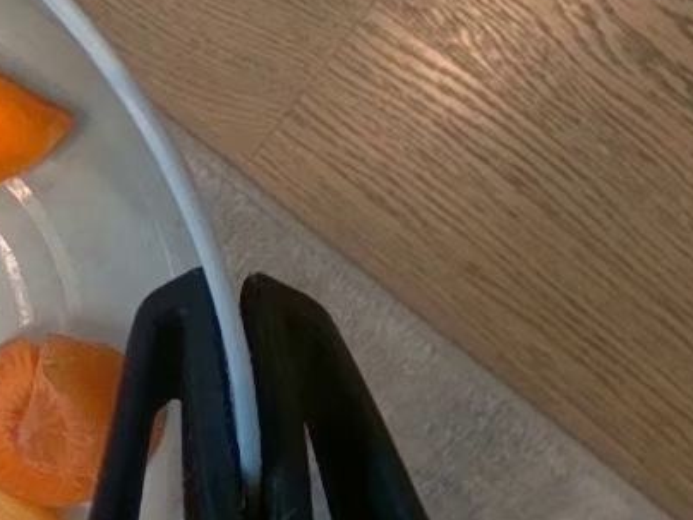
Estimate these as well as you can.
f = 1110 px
Question: Does pixel [18, 347] lie beyond 21cm of the camera? Yes or no?
Answer: no

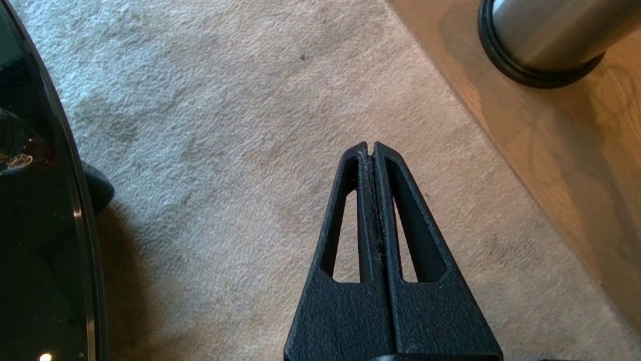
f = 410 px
Question: Does the rug at [234, 71] lie beyond 40cm of the camera? Yes or no?
Answer: yes

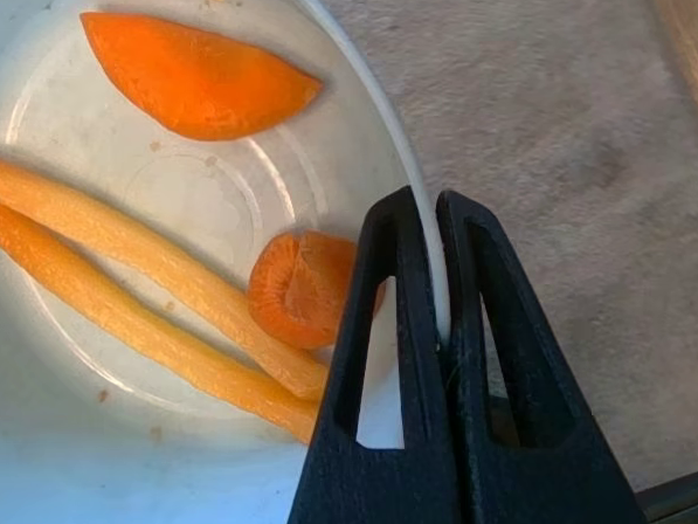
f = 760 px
Question: Does pixel [222, 466] lie beyond 40cm of the camera? Yes or no?
Answer: no

